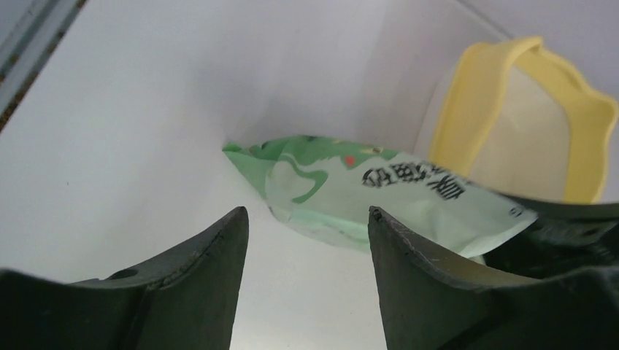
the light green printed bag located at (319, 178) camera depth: 296 mm
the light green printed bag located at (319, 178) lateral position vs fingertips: Right: 10 mm
